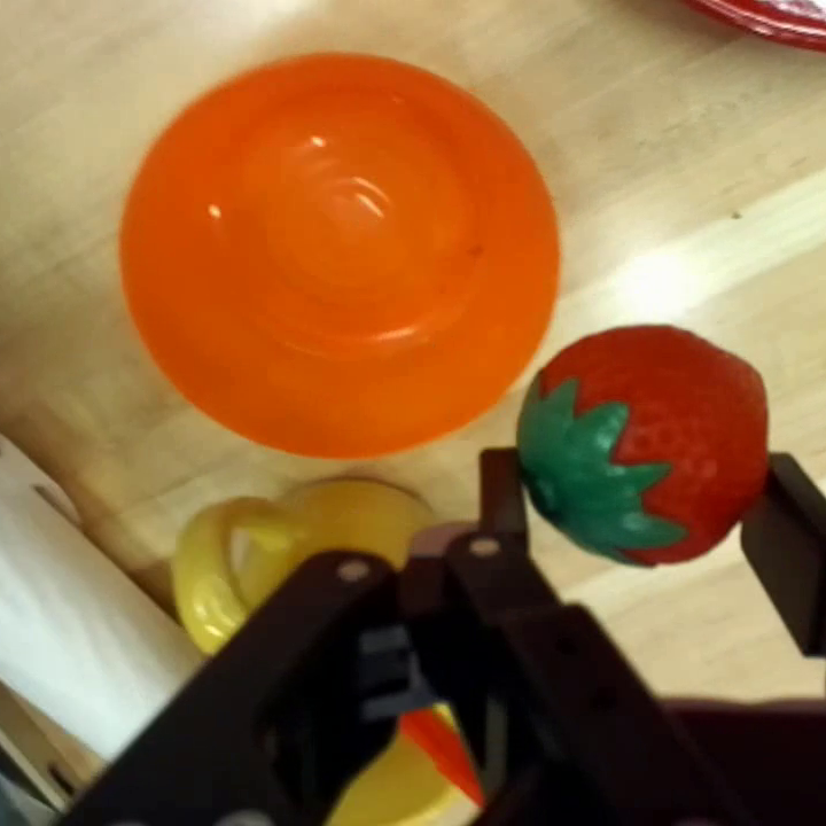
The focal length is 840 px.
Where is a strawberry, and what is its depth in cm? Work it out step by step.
Location: (643, 417)
Endpoints: (517, 445), (766, 445)
Size in the image = 766 - 517 = 249 px
Physical size ~ 4.5 cm
Depth = focal length * physical size / size in the image = 840 * 4.5 / 249 = 15.2 cm
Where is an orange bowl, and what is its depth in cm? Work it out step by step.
Location: (342, 233)
Endpoints: (121, 255), (558, 255)
Size in the image = 558 - 121 = 437 px
Physical size ~ 12.7 cm
Depth = focal length * physical size / size in the image = 840 * 12.7 / 437 = 24.4 cm
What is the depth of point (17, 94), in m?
0.24
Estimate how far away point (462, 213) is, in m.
0.27
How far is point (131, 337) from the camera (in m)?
0.28
